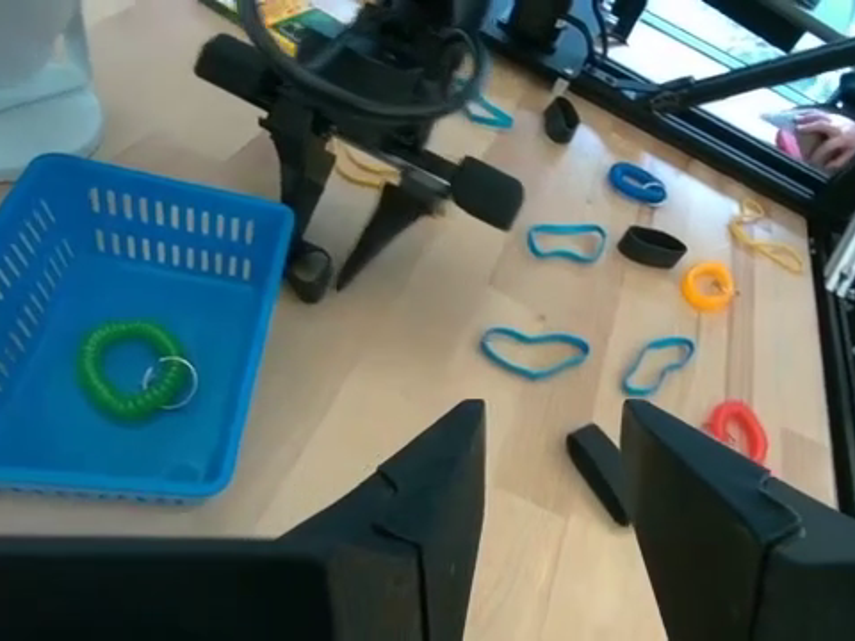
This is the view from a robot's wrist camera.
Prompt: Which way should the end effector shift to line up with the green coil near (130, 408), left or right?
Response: Left

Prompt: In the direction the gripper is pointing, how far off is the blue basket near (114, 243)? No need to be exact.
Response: Roughly 8 inches

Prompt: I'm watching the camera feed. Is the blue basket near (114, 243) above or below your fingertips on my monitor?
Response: Above

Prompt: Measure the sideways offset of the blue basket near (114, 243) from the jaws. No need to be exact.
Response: 8 inches left

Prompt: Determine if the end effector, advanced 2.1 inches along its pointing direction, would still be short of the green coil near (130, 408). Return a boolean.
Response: True

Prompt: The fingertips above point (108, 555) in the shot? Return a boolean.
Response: True

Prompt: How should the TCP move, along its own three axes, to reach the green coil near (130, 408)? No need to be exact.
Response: 7 inches left, 3 inches down, 5 inches forward

